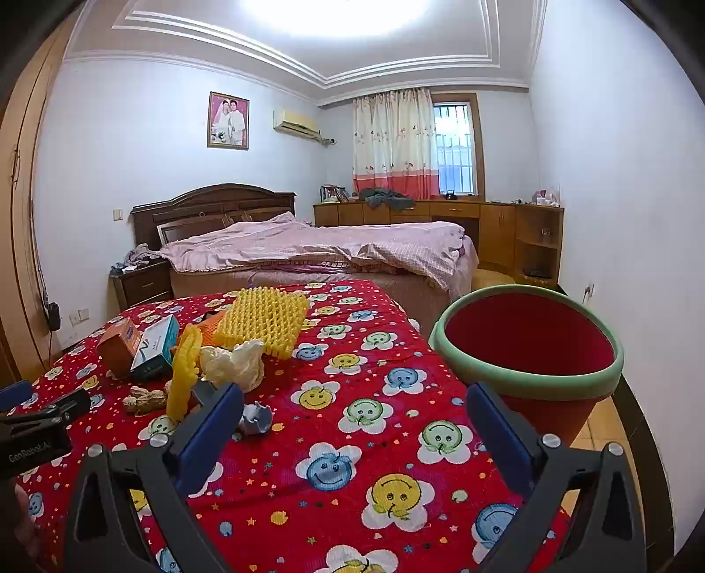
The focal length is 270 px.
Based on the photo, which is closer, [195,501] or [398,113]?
[195,501]

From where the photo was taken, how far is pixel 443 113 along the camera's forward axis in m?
2.88

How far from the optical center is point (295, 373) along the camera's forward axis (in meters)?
0.24

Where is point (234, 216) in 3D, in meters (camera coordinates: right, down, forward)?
(-1.200, -0.906, 2.430)

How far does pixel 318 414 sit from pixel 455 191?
3.75 meters

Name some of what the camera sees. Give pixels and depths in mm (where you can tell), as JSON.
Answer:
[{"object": "cloth", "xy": [374, 396], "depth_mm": 202}, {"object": "foam nets", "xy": [264, 322]}, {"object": "grey scrap", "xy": [255, 416], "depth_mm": 163}]

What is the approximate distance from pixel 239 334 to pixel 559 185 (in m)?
2.75

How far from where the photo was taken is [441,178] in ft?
10.66

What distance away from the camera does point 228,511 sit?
103 millimetres

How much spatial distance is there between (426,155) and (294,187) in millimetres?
1807

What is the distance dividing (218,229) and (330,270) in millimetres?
1766

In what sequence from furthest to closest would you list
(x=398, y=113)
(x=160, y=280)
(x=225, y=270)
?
(x=398, y=113), (x=160, y=280), (x=225, y=270)

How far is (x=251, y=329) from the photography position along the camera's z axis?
228 mm

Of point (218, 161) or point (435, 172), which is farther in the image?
point (435, 172)

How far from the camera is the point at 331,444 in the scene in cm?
15.6

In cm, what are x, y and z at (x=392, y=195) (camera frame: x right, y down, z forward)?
(51.2, -143.6, 329.8)

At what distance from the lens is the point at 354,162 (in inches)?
139.91

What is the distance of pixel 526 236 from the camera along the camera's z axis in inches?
88.69
